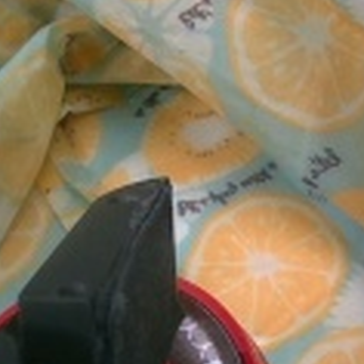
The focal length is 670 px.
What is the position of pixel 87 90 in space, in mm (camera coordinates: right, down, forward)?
(-34, -34, 265)

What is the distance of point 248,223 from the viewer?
0.708ft

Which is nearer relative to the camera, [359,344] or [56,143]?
[359,344]

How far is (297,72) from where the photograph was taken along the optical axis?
18.0 cm

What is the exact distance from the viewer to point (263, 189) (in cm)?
22.2

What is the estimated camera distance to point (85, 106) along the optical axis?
0.862ft

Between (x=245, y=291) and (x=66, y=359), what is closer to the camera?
(x=66, y=359)

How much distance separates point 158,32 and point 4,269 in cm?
9.7

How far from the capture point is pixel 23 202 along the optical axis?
248 mm

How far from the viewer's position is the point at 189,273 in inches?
8.38

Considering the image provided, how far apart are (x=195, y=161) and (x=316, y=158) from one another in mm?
63

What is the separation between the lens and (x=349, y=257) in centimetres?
19.9

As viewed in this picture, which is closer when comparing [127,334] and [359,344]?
[127,334]

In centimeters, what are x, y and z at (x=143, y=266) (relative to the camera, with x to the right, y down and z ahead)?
(-0.4, 1.0, 8.4)

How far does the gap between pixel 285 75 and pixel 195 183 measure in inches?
2.51

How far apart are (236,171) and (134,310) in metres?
0.15

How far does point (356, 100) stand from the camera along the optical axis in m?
0.17
